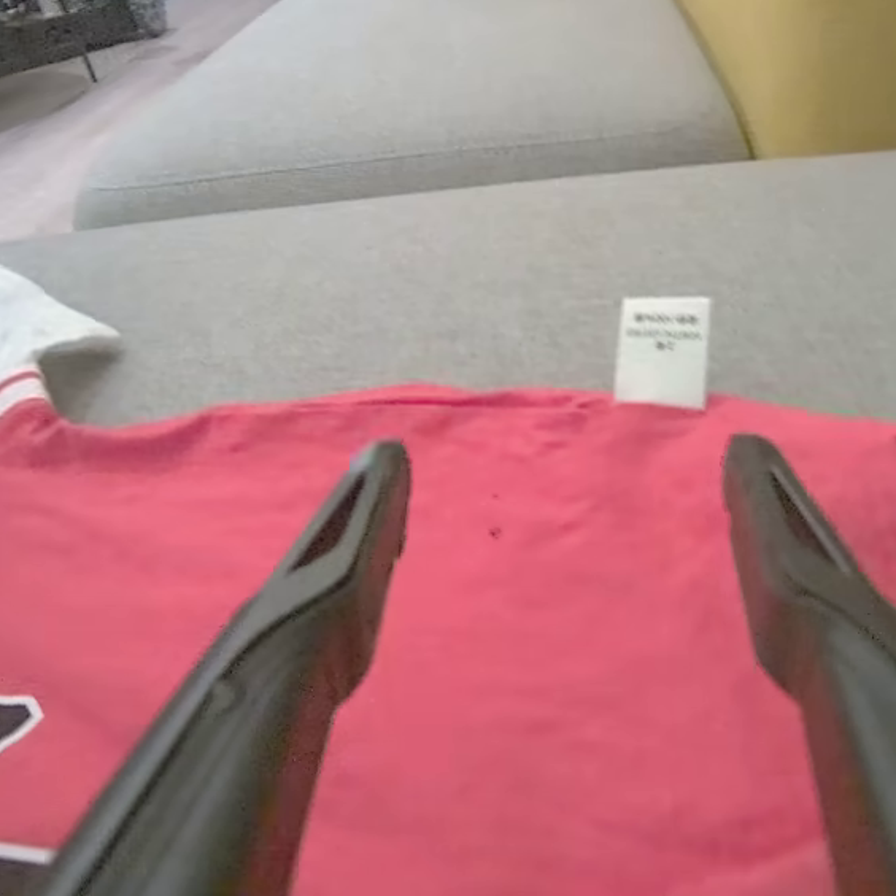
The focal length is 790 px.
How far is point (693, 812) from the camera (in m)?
0.150
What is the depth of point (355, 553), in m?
0.088
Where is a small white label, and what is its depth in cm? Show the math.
Pixel: (664, 350)
Opposite edges: (658, 404), (667, 297)
Span in pixels = √((667 − 658)² + (404 − 297)²) = 107 px
Actual span ≈ 3.2 cm
Depth = focal length × actual span ÷ span in pixels = 790 × 3.2 ÷ 107 = 23.6 cm
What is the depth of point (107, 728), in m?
0.179
